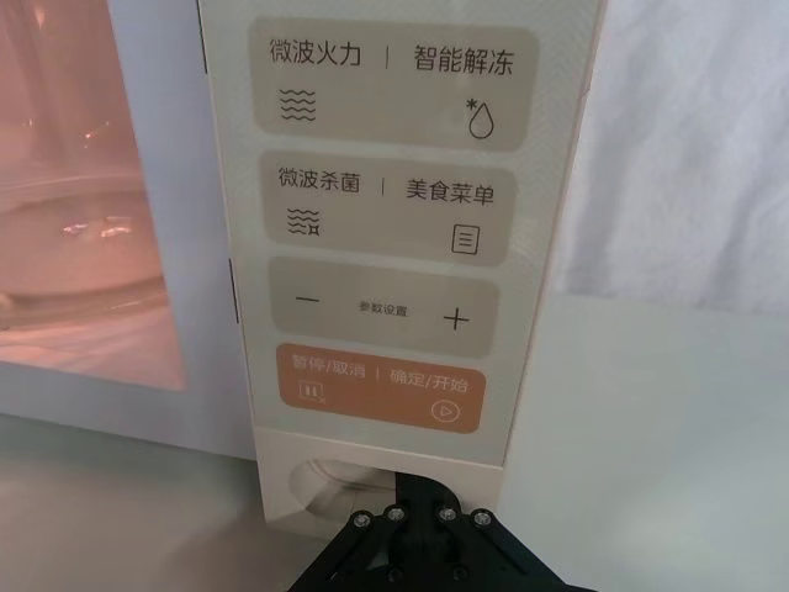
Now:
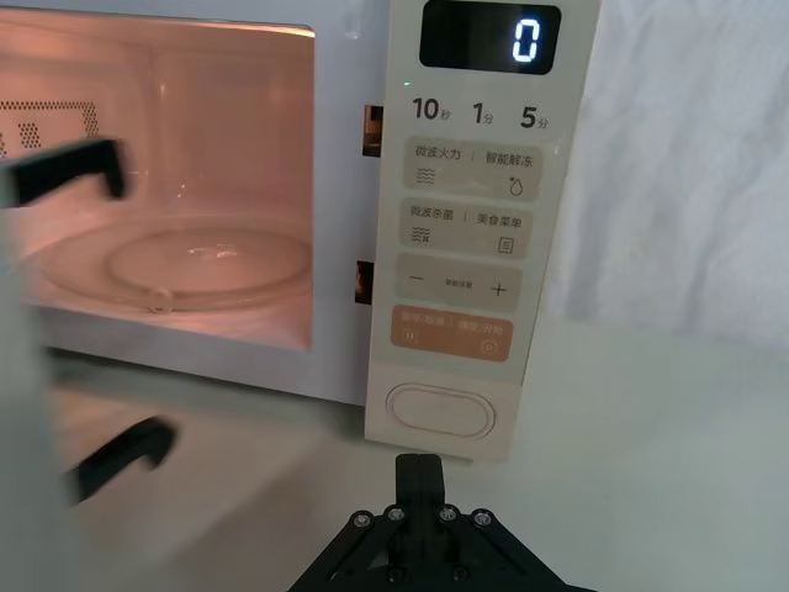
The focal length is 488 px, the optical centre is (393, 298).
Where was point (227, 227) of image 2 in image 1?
[136, 191]
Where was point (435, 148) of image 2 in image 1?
[309, 43]
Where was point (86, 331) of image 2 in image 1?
out of view
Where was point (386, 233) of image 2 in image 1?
[242, 221]
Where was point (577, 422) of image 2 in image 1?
[588, 462]
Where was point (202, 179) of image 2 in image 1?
[109, 129]
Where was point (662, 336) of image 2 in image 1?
[693, 314]
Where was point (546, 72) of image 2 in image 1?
out of view
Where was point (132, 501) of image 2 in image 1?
out of view
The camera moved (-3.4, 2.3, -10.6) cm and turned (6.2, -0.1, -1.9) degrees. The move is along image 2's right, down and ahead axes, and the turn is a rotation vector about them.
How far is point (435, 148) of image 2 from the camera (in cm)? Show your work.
In image 1: (309, 43)
Lens distortion: small
Corrected for the turn = (309, 43) rotated by (-6.2, 0.1, 1.9) degrees = (321, 104)
Disparity in x = 321 - 435 = -114 px
Pixels from centre = 321 - 393 = -72 px
Depth = (focal length * move right - pixels from centre * move ahead) / disparity = (488 * (-3.4) - (-72) * (-10.6)) / (-114) = (-1659.2 - 763.2) / (-114) = -2422.4 / (-114) = 21.2 cm
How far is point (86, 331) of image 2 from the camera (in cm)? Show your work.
In image 1: out of view, so can't triangulate
Depth by eye ~ 31.7 cm
